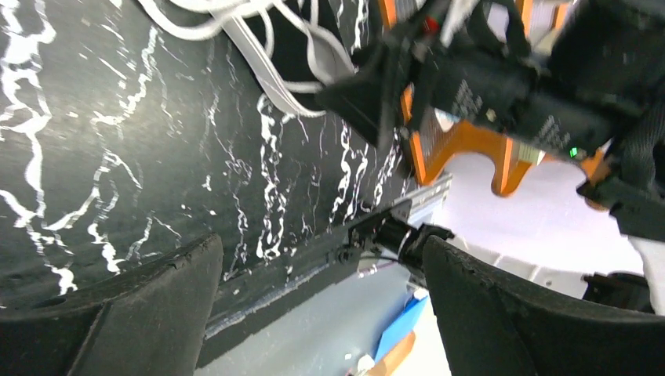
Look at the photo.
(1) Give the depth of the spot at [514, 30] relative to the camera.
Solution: Roughly 21.7 centimeters.
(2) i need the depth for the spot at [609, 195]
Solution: Depth: 19.9 centimeters.
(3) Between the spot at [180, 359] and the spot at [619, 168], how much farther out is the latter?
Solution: 8.6 centimeters more distance.
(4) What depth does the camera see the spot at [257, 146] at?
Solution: I'd say 35.8 centimeters.
